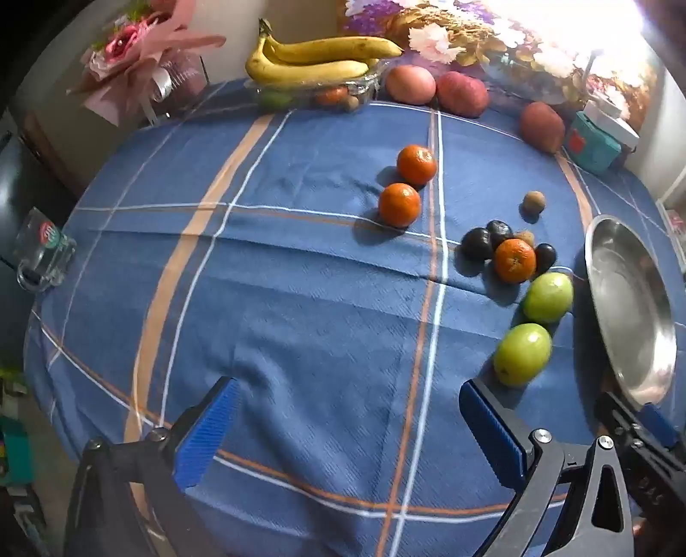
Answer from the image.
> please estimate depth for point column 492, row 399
0.084 metres
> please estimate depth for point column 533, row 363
0.139 metres
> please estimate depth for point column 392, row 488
0.140 metres
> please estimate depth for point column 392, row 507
0.135 metres
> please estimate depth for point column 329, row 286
0.194 metres
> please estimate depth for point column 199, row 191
0.242 metres
